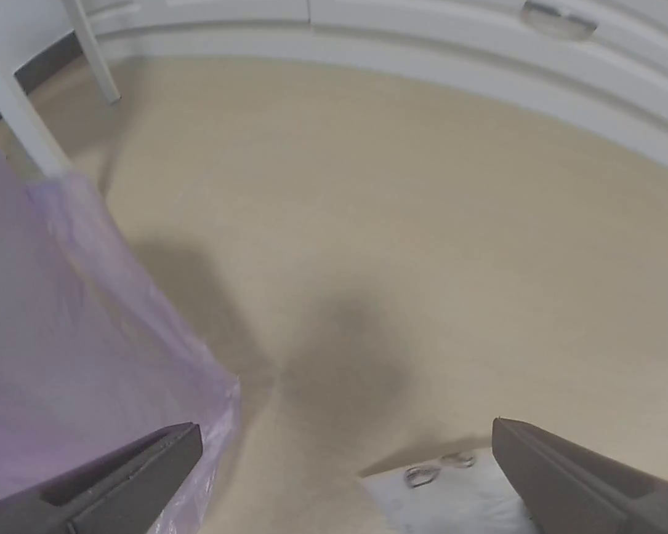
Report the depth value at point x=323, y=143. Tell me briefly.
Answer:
Looks like 42.3 cm.
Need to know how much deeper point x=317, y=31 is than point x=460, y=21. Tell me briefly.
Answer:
Depth difference is 11.8 cm.
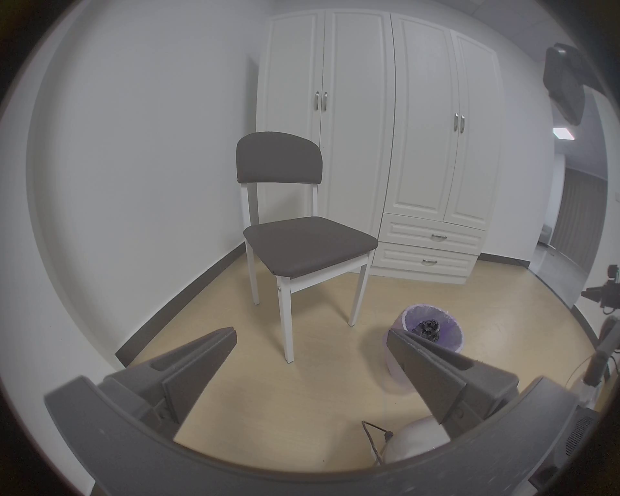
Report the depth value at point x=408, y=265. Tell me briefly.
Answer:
Looks like 102.5 cm.
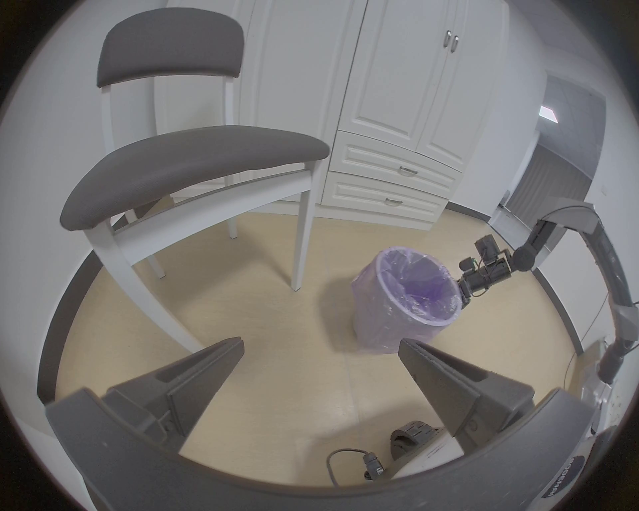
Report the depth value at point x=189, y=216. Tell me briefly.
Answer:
Looks like 16.2 cm.
